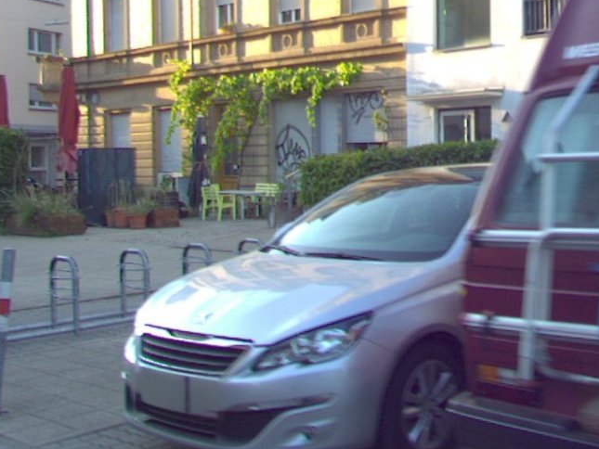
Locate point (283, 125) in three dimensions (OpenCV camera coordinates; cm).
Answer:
(-36, -267, 2626)

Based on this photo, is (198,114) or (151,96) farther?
(151,96)

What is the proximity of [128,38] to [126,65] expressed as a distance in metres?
0.87

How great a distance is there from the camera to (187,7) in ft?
95.5

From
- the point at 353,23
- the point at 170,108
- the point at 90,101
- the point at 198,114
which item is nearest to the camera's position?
the point at 353,23

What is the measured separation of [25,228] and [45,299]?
1045 cm

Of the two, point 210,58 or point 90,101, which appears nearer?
point 210,58

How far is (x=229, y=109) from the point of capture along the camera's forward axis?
28.9 m

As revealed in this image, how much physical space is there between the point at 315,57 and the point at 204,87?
196 inches

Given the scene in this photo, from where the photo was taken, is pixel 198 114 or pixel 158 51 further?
pixel 158 51

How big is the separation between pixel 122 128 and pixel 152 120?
2.20 metres

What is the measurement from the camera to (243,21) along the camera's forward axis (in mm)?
26980

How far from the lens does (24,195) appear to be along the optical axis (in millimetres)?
22132

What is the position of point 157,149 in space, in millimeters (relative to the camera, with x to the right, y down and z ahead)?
(-4306, -2348, 30855)

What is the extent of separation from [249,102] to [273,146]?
1377mm

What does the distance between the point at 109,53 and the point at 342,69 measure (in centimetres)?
1183

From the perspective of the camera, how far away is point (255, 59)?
26.6 m

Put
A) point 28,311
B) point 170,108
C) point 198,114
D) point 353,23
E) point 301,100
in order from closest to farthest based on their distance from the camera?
1. point 28,311
2. point 353,23
3. point 301,100
4. point 198,114
5. point 170,108

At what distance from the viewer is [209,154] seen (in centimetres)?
2689

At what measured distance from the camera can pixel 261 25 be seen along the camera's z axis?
26.4m

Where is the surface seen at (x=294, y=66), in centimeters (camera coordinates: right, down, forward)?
(-7, -415, 2526)

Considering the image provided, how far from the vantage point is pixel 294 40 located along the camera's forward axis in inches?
1000

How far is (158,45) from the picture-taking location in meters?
30.4
